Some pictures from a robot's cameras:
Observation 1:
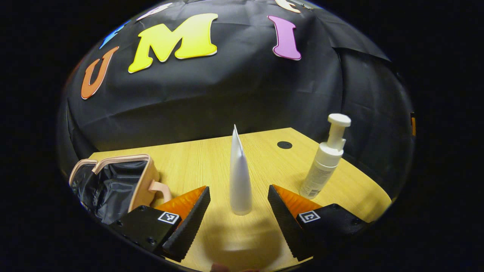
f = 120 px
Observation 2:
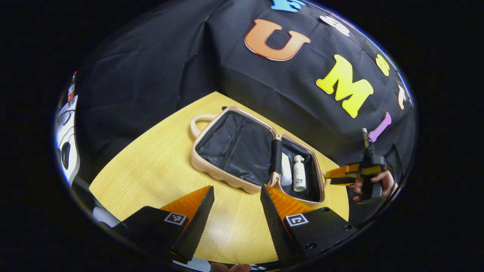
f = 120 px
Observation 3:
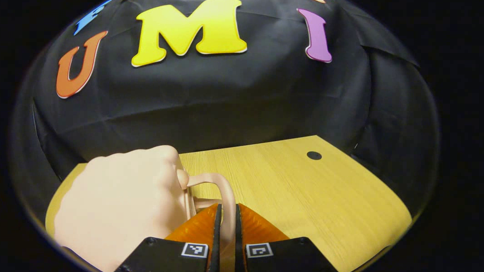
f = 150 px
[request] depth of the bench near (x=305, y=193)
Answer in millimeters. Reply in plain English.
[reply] Its depth is about 286 mm.
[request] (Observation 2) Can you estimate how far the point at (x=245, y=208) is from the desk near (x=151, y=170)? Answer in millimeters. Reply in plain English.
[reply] About 234 mm apart.
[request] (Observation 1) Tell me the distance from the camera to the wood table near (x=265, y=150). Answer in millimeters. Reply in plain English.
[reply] Depth: 363 mm.
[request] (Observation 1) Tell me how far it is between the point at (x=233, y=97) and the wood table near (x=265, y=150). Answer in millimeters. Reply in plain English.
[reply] Around 227 mm.
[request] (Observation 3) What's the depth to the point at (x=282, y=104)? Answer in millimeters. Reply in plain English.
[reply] About 456 mm.
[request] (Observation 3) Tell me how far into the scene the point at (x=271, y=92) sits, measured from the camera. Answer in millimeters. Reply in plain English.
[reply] Estimated at 424 mm.
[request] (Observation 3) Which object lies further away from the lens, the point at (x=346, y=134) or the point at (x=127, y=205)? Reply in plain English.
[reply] The point at (x=346, y=134) is further away.
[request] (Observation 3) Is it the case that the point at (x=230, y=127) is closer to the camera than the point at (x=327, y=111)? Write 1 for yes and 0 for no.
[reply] 1
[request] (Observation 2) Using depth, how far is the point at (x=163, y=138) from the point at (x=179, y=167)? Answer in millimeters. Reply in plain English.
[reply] Approximately 101 mm.
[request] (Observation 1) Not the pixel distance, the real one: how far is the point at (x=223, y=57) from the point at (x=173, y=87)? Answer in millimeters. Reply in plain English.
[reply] Around 194 mm, point to point.
